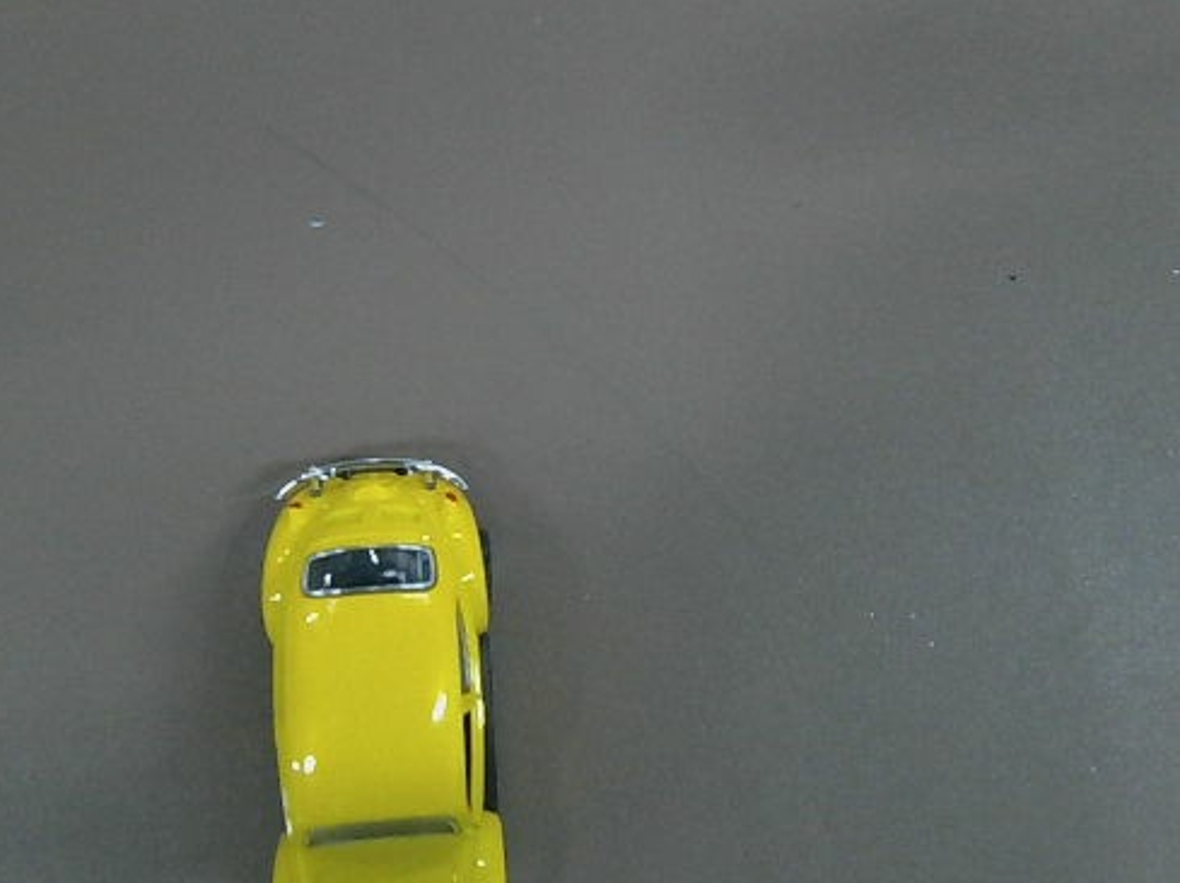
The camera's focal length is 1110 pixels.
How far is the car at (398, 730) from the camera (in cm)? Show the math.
True span: about 4.1 cm
Endpoints: (276, 734), (493, 727)
Span in the image = sqrt((493 - 276)^2 + (734 - 727)^2) = 217 px
Distance from the camera = focal length * true span / span in the image = 1110 * 4.1 / 217 = 21.0 cm
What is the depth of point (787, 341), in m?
0.260
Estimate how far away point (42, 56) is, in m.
0.256
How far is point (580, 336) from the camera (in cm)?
25.7
